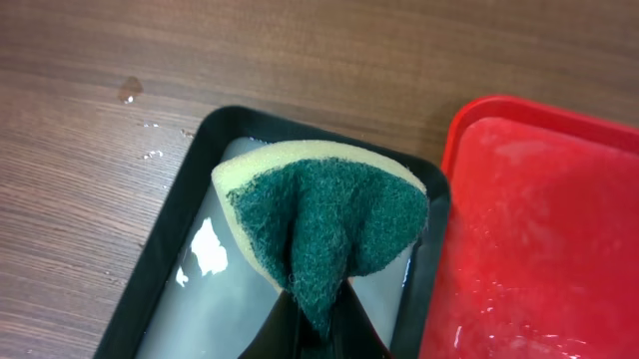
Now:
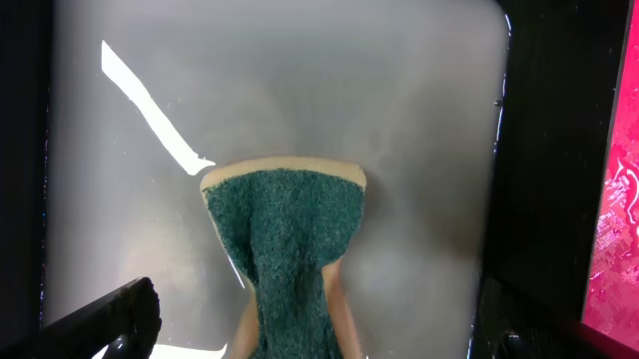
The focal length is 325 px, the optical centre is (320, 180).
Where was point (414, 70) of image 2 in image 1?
hidden
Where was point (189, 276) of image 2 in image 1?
[240, 293]
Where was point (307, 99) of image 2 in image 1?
hidden
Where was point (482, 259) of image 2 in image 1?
[397, 322]
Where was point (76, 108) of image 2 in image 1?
[215, 198]
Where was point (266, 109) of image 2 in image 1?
hidden
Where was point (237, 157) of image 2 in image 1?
hidden
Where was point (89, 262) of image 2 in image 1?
[193, 273]
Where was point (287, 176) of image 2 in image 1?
moved
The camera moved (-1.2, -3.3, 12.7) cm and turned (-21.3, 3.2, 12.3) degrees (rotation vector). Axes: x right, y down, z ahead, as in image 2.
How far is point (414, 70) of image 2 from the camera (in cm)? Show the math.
In image 1: hidden, so can't triangulate
Estimated depth ~ 12.4 cm
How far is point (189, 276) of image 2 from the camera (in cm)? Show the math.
In image 1: (240, 293)
Lens distortion: small
Without the rotation = (240, 293) rotated by (21.3, -3.2, -12.3) degrees = (238, 185)
Shift in y = 185 - 276 = -91 px
Pixels from centre = 185 - 180 = 5 px
Depth = (focal length * move down - pixels from centre * move ahead) / shift = (325 * (-3.3) - 5 * 12.7) / (-91) = (-1072.5 - 63.5) / (-91) = -1136 / (-91) = 12.5 cm
